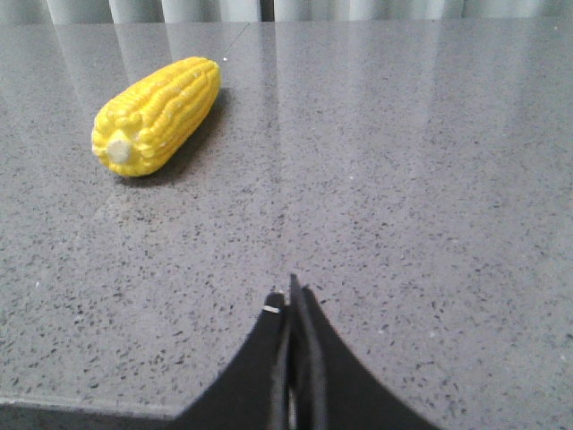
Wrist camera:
Q: What's the z-distance of point (x=525, y=102) from the camera?
A: 37.4 centimeters
Q: How far is point (x=189, y=303) from me, looking through this camera?
A: 19.5 centimeters
Q: Compute the depth of point (x=116, y=175) in camera coordinates.
A: 29.5 centimeters
Q: How far is point (x=489, y=283) beyond point (x=348, y=379) as seen from the camera?
A: 12.5 centimeters
